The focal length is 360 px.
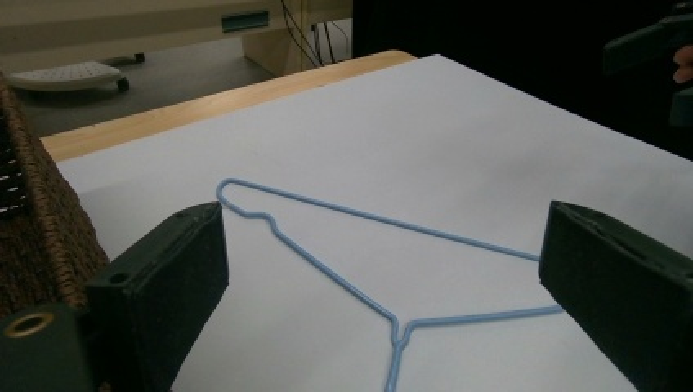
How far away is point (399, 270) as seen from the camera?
0.29 meters

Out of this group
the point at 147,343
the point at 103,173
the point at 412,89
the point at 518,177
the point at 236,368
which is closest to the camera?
the point at 147,343

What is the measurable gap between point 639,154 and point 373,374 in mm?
467

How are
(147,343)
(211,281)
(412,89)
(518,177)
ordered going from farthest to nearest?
(412,89), (518,177), (211,281), (147,343)

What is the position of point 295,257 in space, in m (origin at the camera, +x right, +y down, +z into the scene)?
(-0.043, 0.051, 0.296)

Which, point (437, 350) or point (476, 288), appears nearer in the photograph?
point (437, 350)

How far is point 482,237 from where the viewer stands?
12.98 inches

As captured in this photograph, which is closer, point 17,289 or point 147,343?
point 147,343

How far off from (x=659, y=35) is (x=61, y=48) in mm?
1447

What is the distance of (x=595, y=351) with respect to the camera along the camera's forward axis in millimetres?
254

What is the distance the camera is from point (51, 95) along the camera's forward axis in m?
1.54

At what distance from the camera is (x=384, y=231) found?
327mm

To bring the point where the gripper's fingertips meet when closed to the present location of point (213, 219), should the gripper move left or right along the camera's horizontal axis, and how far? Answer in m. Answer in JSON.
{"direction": "left", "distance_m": 0.042}

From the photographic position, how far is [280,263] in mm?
290

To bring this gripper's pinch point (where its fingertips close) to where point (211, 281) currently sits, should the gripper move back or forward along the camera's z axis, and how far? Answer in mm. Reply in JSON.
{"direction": "back", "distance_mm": 28}

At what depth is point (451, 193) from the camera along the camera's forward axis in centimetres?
37.4

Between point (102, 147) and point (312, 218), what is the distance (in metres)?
0.27

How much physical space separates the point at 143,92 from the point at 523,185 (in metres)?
1.75

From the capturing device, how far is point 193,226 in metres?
0.08

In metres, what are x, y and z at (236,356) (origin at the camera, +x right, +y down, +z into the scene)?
(-0.073, 0.106, 0.232)

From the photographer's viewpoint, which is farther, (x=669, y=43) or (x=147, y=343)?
(x=669, y=43)

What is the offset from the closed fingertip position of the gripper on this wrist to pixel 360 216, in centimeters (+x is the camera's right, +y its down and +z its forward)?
(0.3, 1.2, 22.5)

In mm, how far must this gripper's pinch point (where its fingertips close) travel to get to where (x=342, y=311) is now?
169

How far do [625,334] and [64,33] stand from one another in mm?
1477

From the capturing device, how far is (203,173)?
0.36 m

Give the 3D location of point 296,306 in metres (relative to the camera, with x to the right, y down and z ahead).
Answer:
(-0.037, 0.082, 0.263)

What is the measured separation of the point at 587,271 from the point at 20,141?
250 millimetres
